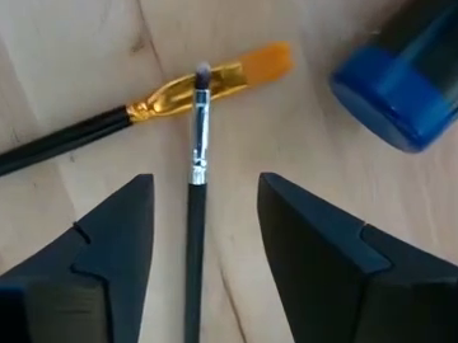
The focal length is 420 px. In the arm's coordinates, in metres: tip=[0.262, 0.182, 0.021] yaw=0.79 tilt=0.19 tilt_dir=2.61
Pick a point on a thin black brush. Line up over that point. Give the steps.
Thin black brush: pixel (197, 153)
Going straight down, the gripper lands at: (212, 165)
Offset right in the image ≈ -0.005 m
Offset up in the image ≈ 0.005 m
Image right, in the arm's axes = (cos(yaw), sin(yaw)) = (cos(0.79), sin(0.79)) = (0.704, 0.710)
Image up, in the arm's axes = (-sin(yaw), cos(yaw)) = (-0.710, 0.704)
Move = offset right · image right + offset up · image up = -0.005 · (0.704, 0.710) + 0.005 · (-0.710, 0.704) = (-0.007, 0.000) m
Target = tip + move = (0.262, 0.182) + (-0.007, 0.000) = (0.255, 0.182) m
Length of the move = √((-0.007)² + 0.000²) = 0.007 m
Lined up before moving (within 0.02 m)? 0.007 < 0.02, so yes
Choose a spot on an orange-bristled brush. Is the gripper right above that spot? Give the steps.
Orange-bristled brush: pixel (26, 158)
Going straight down, the gripper lands at: (212, 165)
Offset right in the image ≈ -0.060 m
Offset up in the image ≈ 0.002 m
Image right, in the arm's axes = (cos(yaw), sin(yaw)) = (cos(0.79), sin(0.79)) = (0.704, 0.710)
Image up, in the arm's axes = (-sin(yaw), cos(yaw)) = (-0.710, 0.704)
Move = offset right · image right + offset up · image up = -0.060 · (0.704, 0.710) + 0.002 · (-0.710, 0.704) = (-0.044, -0.041) m
Target = tip + move = (0.262, 0.182) + (-0.044, -0.041) = (0.218, 0.141) m
Length of the move = √((-0.044)² + (-0.041)²) = 0.060 m
Lined up (within 0.02 m)? 0.060 ≥ 0.02, so no
